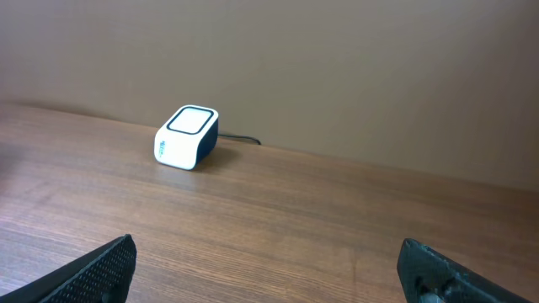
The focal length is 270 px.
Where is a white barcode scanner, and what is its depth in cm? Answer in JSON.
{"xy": [186, 137], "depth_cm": 49.5}
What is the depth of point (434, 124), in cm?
56.1
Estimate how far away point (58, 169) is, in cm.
46.9
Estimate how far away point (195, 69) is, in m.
0.610
